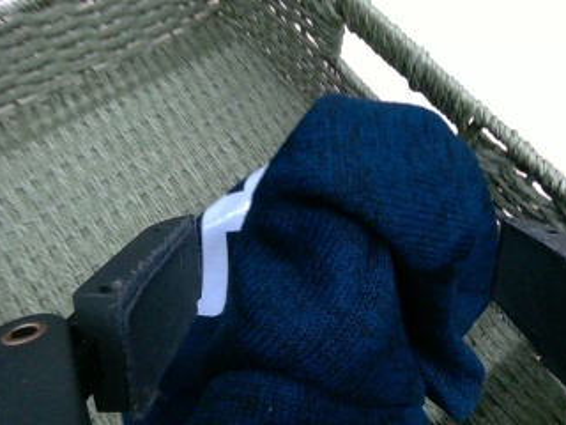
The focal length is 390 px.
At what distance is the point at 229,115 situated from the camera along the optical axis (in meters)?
0.285

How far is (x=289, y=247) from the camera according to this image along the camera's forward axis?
0.101 meters

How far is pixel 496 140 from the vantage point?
0.145m

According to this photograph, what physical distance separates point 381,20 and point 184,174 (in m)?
0.162

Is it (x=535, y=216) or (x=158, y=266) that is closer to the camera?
(x=158, y=266)

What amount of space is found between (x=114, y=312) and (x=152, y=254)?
1.5 cm

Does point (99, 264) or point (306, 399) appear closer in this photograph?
point (306, 399)

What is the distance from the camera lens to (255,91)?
292mm

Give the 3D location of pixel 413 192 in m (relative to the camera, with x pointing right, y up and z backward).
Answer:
(0.033, 0.005, -0.096)

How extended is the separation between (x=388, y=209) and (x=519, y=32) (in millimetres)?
322

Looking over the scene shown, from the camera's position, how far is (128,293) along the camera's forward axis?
0.068 m

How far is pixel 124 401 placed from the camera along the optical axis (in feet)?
0.227

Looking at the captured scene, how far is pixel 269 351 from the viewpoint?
0.303 feet

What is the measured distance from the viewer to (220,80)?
0.298m

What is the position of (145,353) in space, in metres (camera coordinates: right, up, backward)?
(-0.025, -0.026, -0.073)

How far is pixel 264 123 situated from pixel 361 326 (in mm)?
213

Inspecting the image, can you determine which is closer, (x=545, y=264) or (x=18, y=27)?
(x=545, y=264)
